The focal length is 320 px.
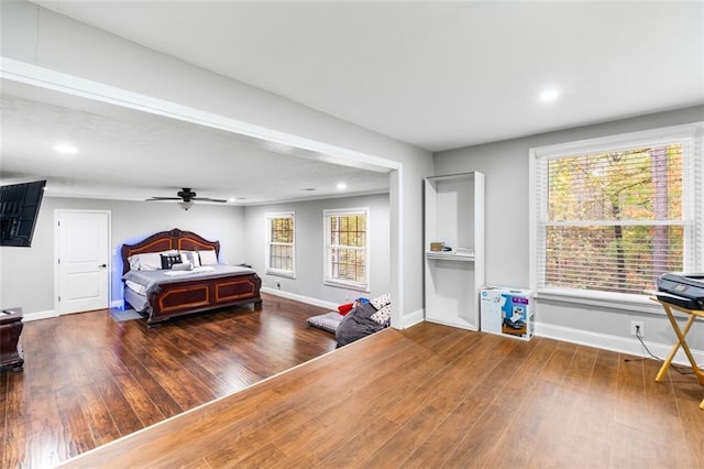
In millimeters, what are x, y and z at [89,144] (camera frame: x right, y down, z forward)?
(-2465, -842, 2969)

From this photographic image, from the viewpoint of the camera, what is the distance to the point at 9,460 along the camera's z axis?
2178mm

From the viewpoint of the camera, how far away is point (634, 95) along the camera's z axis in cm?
252

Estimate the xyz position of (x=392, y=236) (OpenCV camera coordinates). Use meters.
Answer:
(0.49, 0.02, 3.88)

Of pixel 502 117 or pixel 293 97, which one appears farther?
pixel 502 117

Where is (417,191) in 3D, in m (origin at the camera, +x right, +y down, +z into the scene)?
(0.85, -0.57, 4.12)

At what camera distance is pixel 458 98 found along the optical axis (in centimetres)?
256

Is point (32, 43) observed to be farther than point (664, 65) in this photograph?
No

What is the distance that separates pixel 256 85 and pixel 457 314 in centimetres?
348

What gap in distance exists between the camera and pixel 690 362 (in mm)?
2600

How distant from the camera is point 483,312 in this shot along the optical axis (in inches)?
145

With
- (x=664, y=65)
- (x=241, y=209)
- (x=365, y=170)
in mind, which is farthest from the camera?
(x=241, y=209)

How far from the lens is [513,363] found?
2861 millimetres

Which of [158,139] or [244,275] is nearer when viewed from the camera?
[158,139]

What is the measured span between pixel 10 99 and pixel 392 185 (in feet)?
10.6

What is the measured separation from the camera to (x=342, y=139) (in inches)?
118

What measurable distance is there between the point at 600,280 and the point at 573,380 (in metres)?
1.30

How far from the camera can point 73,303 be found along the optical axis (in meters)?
6.58

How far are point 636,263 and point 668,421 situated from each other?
5.37 feet

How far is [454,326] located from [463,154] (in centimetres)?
219

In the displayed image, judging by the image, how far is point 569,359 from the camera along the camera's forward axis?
2953 millimetres

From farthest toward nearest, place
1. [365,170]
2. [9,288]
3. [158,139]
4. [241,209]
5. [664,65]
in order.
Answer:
[241,209] > [9,288] > [365,170] > [158,139] > [664,65]

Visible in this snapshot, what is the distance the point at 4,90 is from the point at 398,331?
11.9 feet
